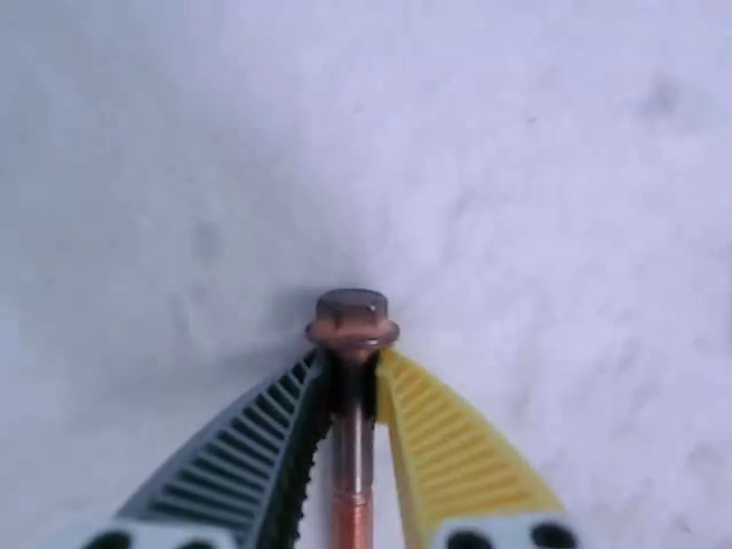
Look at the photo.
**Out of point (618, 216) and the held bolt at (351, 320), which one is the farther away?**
Point (618, 216) is deeper.

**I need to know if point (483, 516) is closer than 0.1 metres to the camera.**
Yes

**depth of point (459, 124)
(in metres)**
Maybe 0.126 metres.

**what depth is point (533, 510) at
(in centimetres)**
Estimated at 8.2 centimetres.

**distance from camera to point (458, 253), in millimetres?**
Point (458, 253) sits about 129 millimetres away.

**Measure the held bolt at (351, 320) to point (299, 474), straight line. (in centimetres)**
I get 3.3 centimetres.

